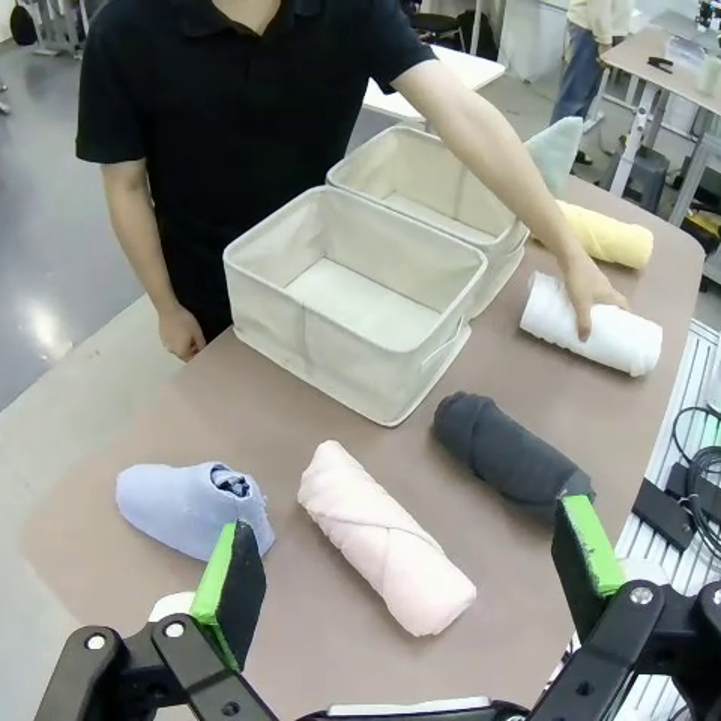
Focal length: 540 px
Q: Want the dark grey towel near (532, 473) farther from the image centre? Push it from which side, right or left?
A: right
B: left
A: B
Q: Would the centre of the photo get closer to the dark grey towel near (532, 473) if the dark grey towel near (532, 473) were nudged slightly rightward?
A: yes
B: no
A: B
